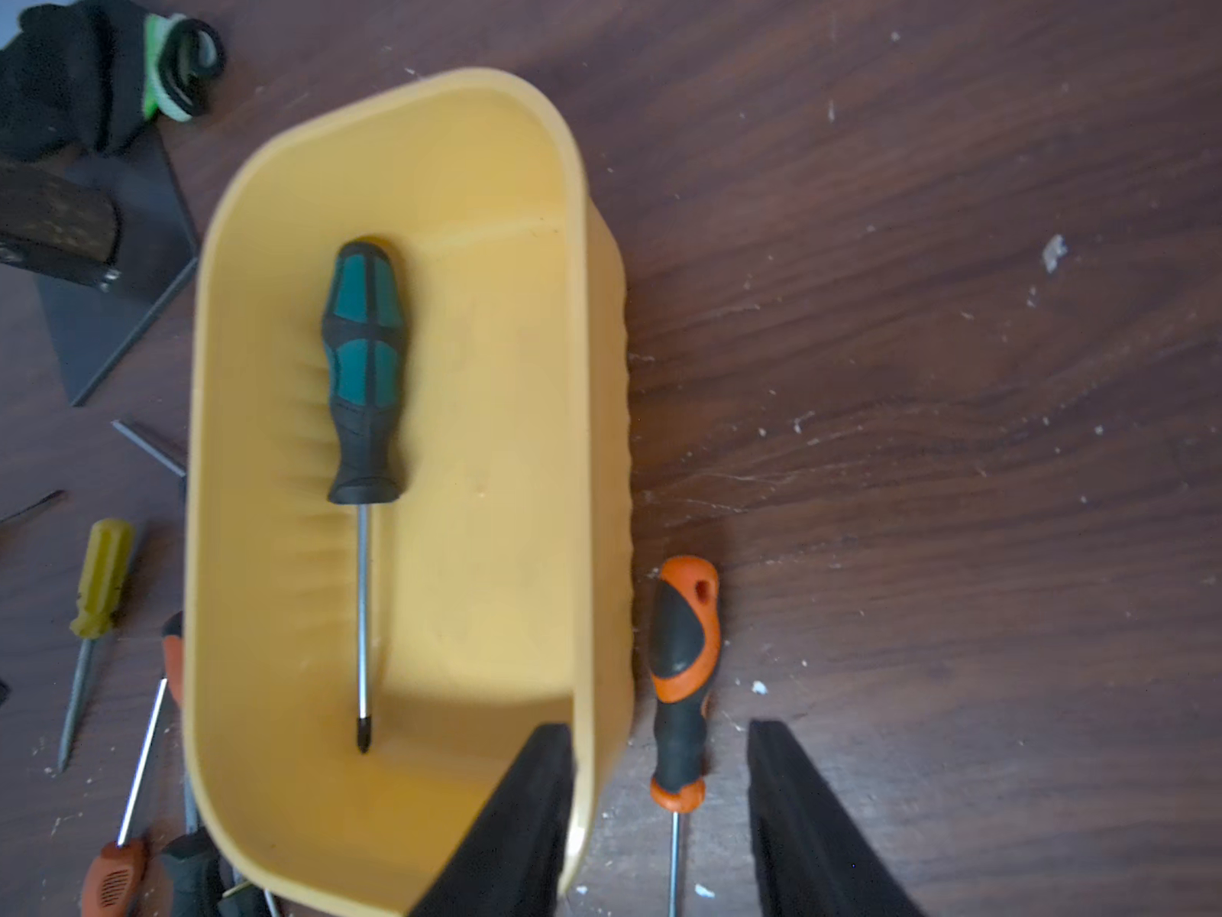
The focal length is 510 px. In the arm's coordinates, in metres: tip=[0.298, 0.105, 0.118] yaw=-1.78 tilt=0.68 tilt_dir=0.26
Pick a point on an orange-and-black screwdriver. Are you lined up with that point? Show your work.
Orange-and-black screwdriver: at (681, 659)
Spot straight below the gripper: (734, 646)
Gap right in the picture ~ -0.012 m
Gap up in the picture ~ 0.000 m
Picture right, in the arm's axes = (cos(yaw), sin(yaw)) = (cos(-1.78), sin(-1.78)) = (-0.208, -0.978)
Picture up, in the arm's axes = (-sin(yaw), cos(yaw)) = (0.978, -0.208)
Move = gap right * picture right + gap up * picture up = -0.012 * (-0.208, -0.978) + 0.000 * (0.978, -0.208) = (0.002, 0.012) m
New position = tip + move = (0.298, 0.105) + (0.002, 0.012) = (0.300, 0.117) m
Length of the move = sqrt(0.002**2 + 0.012**2) = 0.012 m
Lined up (within 0.02 m)? 0.012 < 0.02, so yes
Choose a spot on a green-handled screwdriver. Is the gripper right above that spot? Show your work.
Green-handled screwdriver: at (361, 374)
Spot straight below the gripper: (734, 646)
Gap right in the picture ~ -0.151 m
Gap up in the picture ~ 0.101 m
Picture right, in the arm's axes = (cos(yaw), sin(yaw)) = (cos(-1.78), sin(-1.78)) = (-0.208, -0.978)
Picture up, in the arm's axes = (-sin(yaw), cos(yaw)) = (0.978, -0.208)
Move = gap right * picture right + gap up * picture up = -0.151 * (-0.208, -0.978) + 0.101 * (0.978, -0.208) = (0.130, 0.127) m
New position = tip + move = (0.298, 0.105) + (0.130, 0.127) = (0.428, 0.232) m
Length of the move = sqrt(0.130**2 + 0.127**2) = 0.182 m
Lined up (within 0.02 m)? 0.182 >= 0.02, so no
